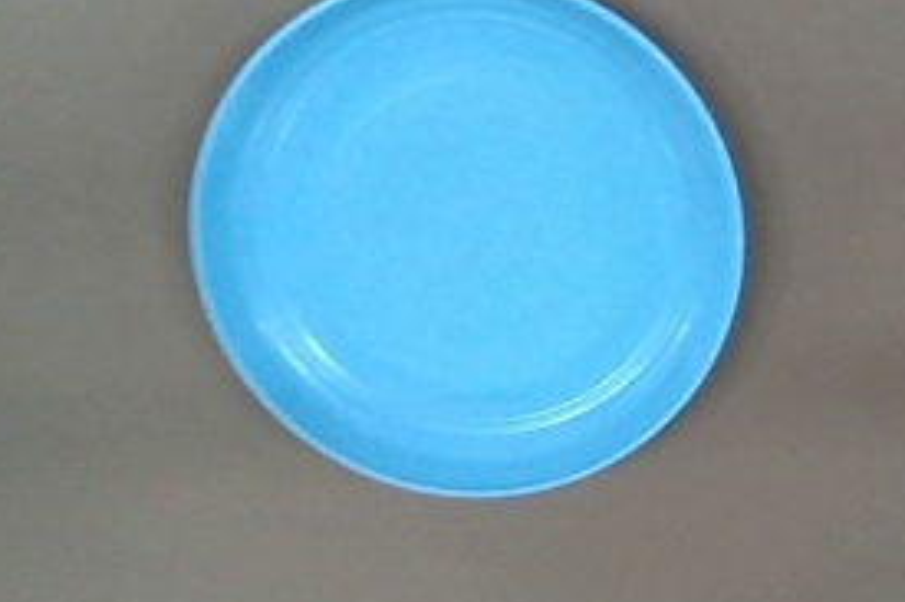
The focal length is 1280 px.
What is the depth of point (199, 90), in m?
0.462
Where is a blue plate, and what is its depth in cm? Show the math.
Pixel: (468, 215)
Endpoints: (192, 231), (742, 231)
Apparent size = 742 - 192 = 550 px
Physical size ≈ 19.7 cm
Depth = focal length * physical size / apparent size = 1280 * 19.7 / 550 = 45.8 cm
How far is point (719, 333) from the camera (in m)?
0.469
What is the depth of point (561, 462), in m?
0.489
